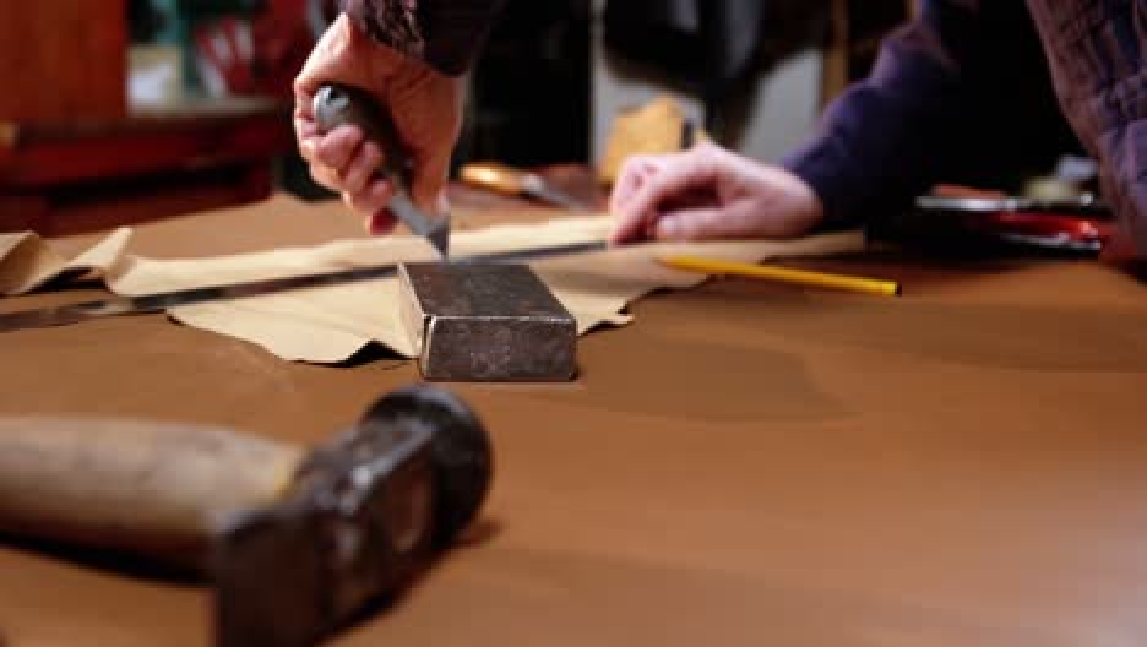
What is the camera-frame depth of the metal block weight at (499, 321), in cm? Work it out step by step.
Edge pixels: (407, 323), (577, 323)
Actual span across the view: about 9.3 cm
Apparent span = 577 - 407 = 170 px
Focal length: about 1210 px
Distance = focal length * actual span / apparent span = 1210 * 9.3 / 170 = 66.2 cm
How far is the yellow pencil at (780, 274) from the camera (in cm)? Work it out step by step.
Edge pixels: (659, 259), (900, 290)
Actual span across the view: about 19.6 cm
Apparent span = sqrt((900 - 659)^2 + (290 - 259)^2) = 243 px
Distance = focal length * actual span / apparent span = 1210 * 19.6 / 243 = 97.6 cm
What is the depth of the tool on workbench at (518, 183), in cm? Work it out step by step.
Edge pixels: (459, 171), (592, 208)
Actual span across the view: about 16.6 cm
Apparent span = sqrt((592 - 459)^2 + (208 - 171)^2) = 138 px
Distance = focal length * actual span / apparent span = 1210 * 16.6 / 138 = 145.6 cm
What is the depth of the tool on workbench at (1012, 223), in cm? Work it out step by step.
Edge pixels: (921, 213), (1109, 224)
Actual span across the view: about 18.5 cm
Apparent span = sqrt((1109 - 921)^2 + (224 - 213)^2) = 188 px
Distance = focal length * actual span / apparent span = 1210 * 18.5 / 188 = 119.1 cm
